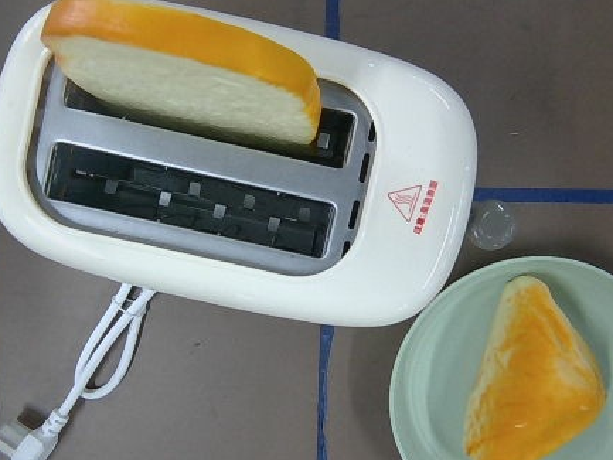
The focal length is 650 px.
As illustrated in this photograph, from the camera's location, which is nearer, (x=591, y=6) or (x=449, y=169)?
(x=449, y=169)

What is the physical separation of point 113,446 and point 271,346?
138 millimetres

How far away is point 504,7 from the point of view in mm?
444

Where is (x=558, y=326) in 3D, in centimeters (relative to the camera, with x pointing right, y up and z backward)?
(16.6, -6.3, -42.9)

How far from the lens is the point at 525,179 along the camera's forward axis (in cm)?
45.6

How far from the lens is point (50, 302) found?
1.528 ft

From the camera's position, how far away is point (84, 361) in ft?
1.514

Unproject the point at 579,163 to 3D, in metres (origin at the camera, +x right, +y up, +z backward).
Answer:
(0.190, 0.046, -0.455)

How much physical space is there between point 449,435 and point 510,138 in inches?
8.55

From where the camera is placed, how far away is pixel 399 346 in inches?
17.41

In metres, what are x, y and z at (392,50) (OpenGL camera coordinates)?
(0.059, 0.122, -0.447)

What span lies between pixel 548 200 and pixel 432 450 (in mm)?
197

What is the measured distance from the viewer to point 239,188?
1.001 ft

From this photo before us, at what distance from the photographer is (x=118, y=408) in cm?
47.4

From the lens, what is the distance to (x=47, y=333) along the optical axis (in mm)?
468

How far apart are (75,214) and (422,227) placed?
6.13 inches

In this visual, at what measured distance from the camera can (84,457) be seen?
0.478m

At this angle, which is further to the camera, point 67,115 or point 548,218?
point 548,218

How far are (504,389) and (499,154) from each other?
0.160 m

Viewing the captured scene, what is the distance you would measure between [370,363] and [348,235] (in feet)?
0.654

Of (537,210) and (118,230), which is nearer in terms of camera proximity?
(118,230)
